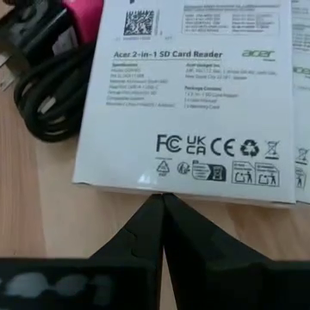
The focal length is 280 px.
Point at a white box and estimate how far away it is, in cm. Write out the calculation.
Location: (194, 95)
Edge pixels: (85, 102), (292, 102)
Span in pixels = 292 - 85 = 207 px
Actual span ~ 8.3 cm
Depth = focal length * actual span / span in pixels = 280 * 8.3 / 207 = 11.2 cm
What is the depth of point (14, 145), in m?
0.15
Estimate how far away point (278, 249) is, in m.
0.12
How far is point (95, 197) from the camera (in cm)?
13.7
